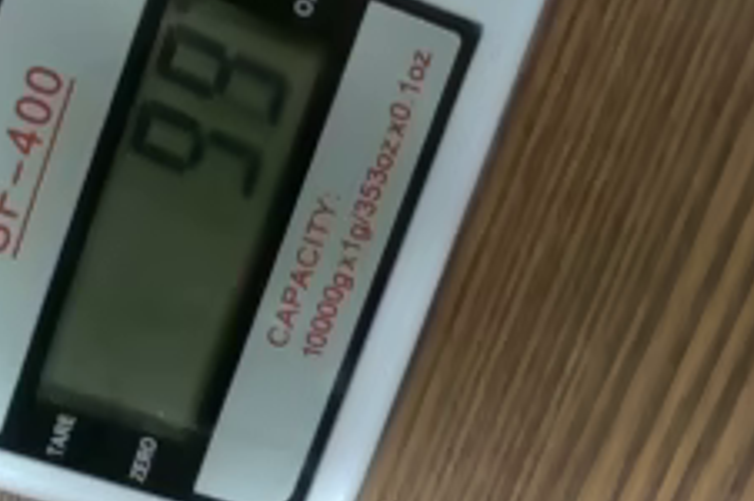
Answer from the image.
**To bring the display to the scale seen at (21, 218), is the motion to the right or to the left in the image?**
left

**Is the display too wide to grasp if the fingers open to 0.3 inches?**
yep

